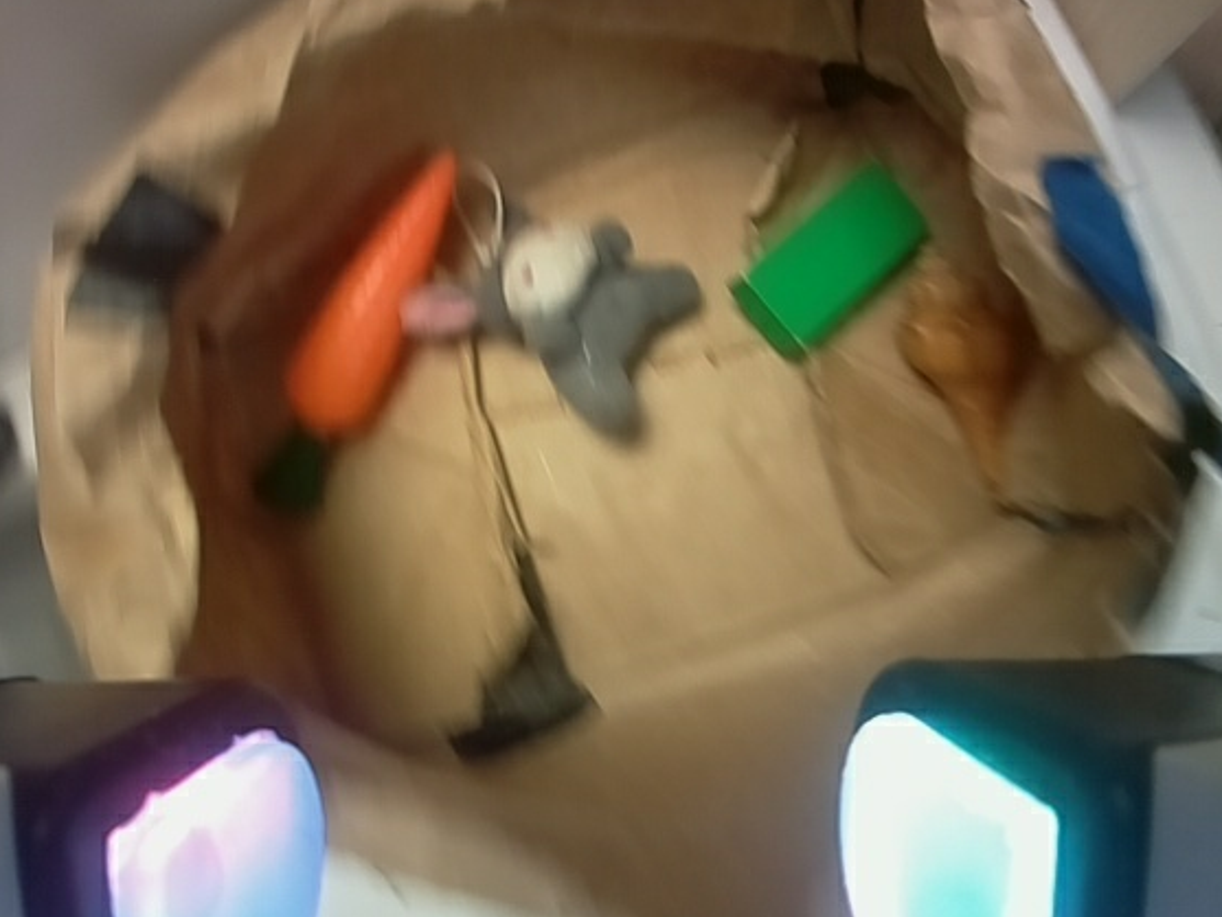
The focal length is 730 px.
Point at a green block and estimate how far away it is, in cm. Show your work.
Pixel: (863, 233)
Edge pixels: (759, 328), (907, 197)
Size in pixels = √((907 - 759)² + (328 - 197)²) = 198 px
Physical size ≈ 6.3 cm
Distance = focal length · physical size / size in pixels = 730 · 6.3 / 198 = 23.2 cm
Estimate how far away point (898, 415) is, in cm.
22.9
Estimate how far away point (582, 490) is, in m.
0.241
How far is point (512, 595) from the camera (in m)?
0.240
